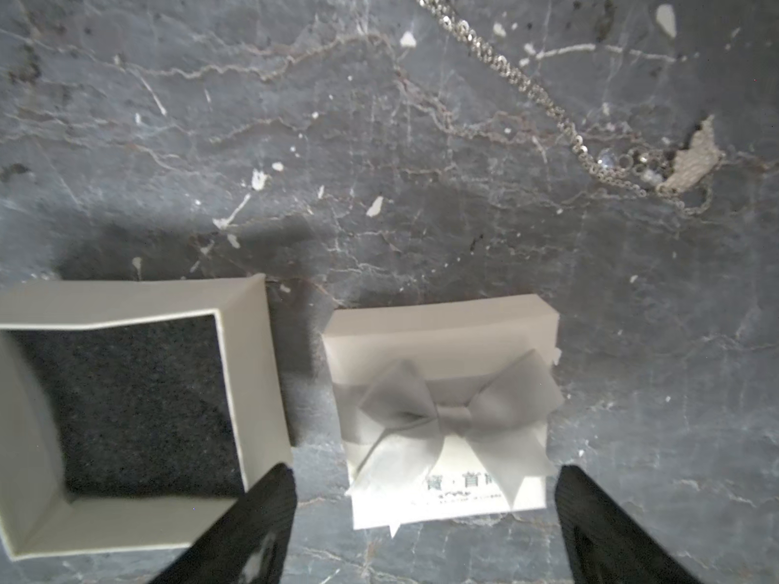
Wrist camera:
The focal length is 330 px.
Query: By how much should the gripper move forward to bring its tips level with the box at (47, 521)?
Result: 0.6 cm
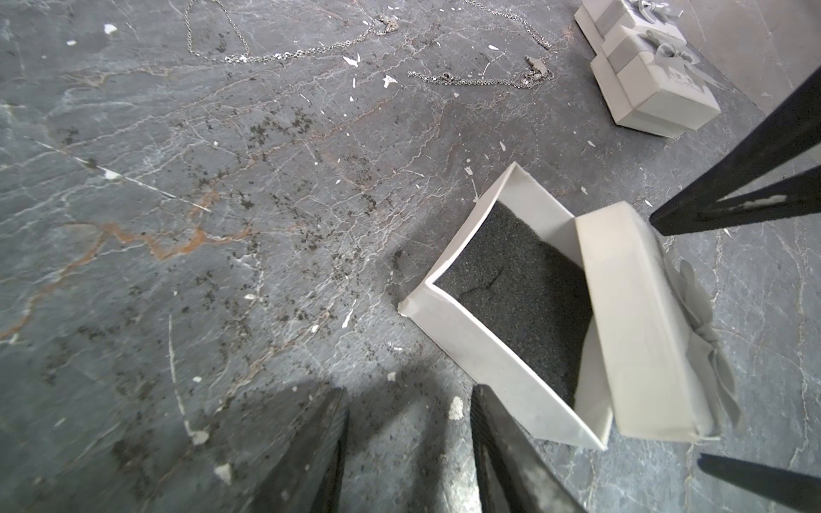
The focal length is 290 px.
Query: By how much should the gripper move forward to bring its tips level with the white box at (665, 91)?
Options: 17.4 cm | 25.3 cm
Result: 17.4 cm
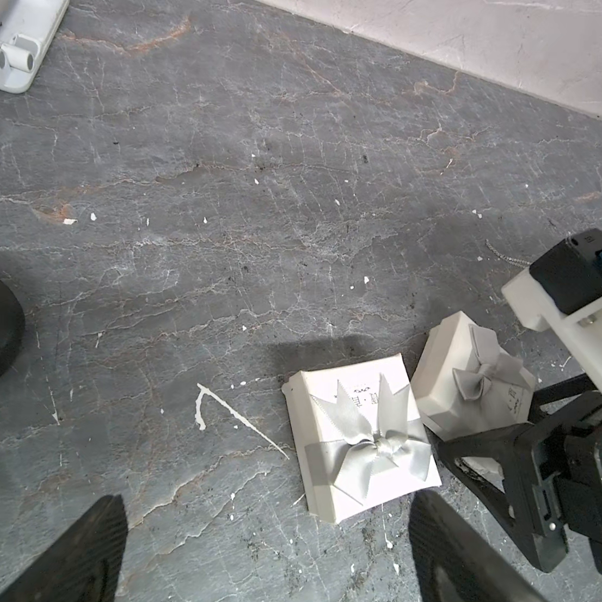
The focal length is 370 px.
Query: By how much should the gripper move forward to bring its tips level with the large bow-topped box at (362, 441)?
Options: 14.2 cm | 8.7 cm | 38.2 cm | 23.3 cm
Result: 8.7 cm
